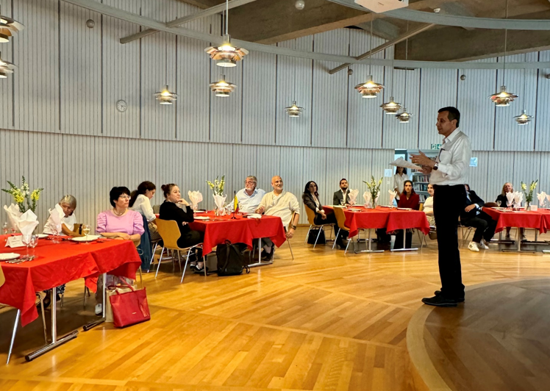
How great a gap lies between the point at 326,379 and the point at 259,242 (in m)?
4.18

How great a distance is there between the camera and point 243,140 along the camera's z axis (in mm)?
12156

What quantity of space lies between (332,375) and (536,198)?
43.8 feet

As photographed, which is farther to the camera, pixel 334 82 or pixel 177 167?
pixel 334 82

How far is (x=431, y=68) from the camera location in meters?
13.8

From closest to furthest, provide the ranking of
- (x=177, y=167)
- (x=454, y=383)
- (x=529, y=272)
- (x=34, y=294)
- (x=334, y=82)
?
1. (x=454, y=383)
2. (x=34, y=294)
3. (x=529, y=272)
4. (x=177, y=167)
5. (x=334, y=82)

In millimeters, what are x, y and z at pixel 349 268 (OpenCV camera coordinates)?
(1207, 1183, 7461)

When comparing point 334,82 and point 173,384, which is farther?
point 334,82

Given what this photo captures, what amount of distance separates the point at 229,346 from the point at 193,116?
8061 millimetres

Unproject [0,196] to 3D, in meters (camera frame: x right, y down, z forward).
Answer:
(-4.98, 0.02, 8.38)

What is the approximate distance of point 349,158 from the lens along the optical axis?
548 inches

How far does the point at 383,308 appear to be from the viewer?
205 inches

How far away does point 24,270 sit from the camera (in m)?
3.46

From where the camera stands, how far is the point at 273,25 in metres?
10.7

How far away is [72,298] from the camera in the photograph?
18.2 ft

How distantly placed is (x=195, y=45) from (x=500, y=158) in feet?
32.2

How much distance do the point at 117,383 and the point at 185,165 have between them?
837cm

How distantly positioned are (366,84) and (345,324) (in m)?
4.44

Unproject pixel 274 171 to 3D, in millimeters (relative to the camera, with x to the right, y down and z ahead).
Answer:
(-10, -665, 12844)

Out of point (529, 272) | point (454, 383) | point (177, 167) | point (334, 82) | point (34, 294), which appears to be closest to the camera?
point (454, 383)

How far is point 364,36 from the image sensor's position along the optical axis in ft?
44.9

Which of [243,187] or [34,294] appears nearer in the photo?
[34,294]

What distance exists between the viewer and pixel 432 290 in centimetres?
600
